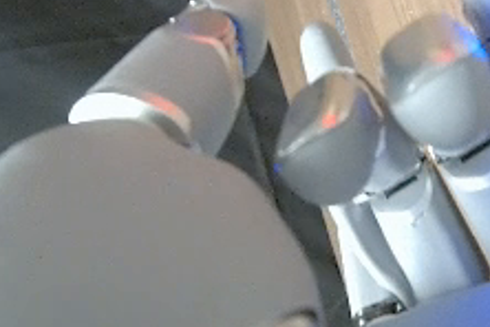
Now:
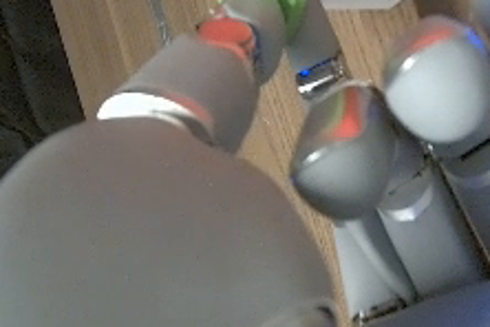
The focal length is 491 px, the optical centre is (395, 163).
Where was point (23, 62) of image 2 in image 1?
out of view
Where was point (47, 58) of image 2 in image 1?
out of view
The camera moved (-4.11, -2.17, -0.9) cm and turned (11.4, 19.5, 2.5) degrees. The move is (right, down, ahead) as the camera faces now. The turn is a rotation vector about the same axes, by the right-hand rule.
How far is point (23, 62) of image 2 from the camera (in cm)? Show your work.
Same point in image 1: out of view, so can't triangulate
Depth ≈ 56.7 cm
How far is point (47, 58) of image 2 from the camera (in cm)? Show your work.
Same point in image 1: out of view, so can't triangulate
Depth ≈ 58.2 cm
